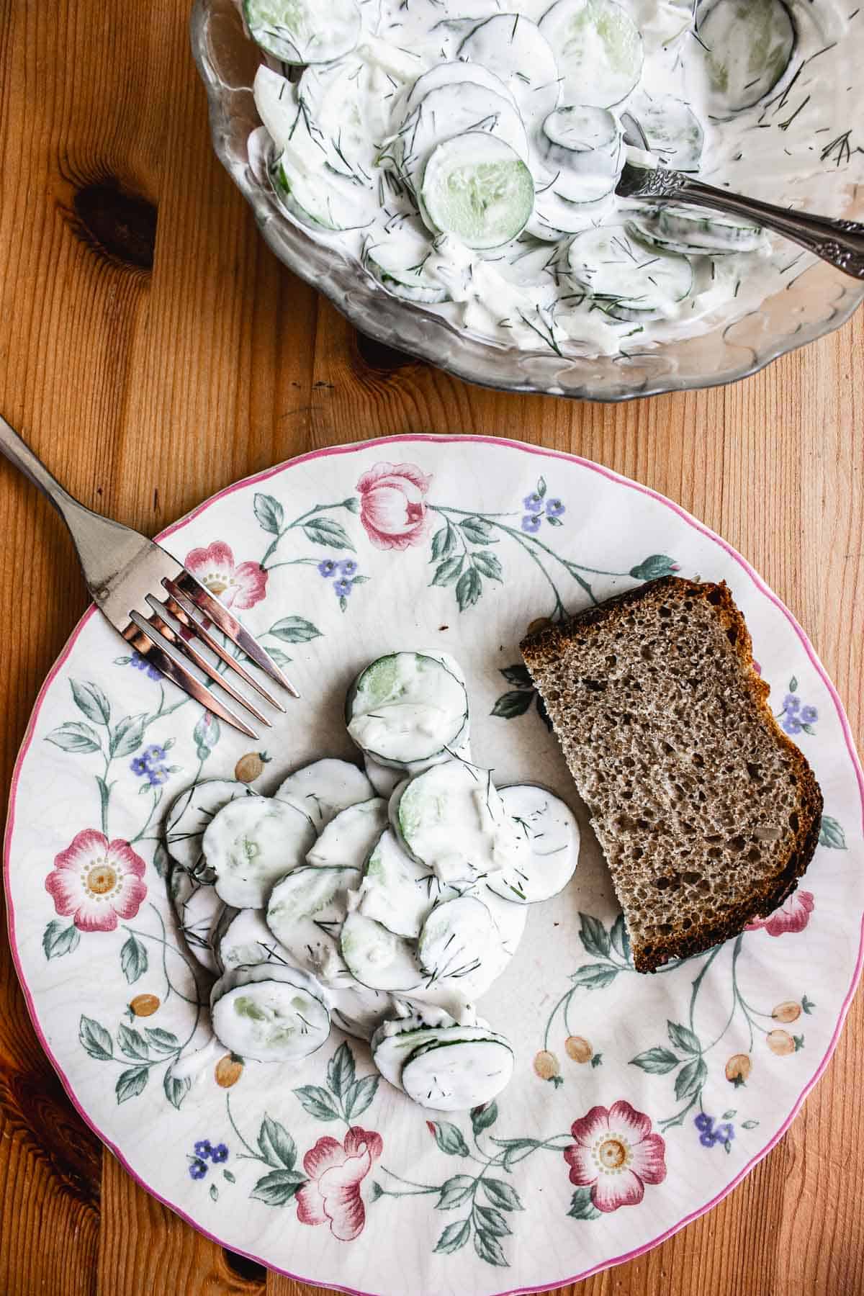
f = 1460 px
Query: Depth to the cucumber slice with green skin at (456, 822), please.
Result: ~41.1 centimeters.
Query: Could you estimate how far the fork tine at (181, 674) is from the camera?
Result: ~42.9 centimeters.
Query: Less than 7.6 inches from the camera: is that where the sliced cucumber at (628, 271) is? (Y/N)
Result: N.
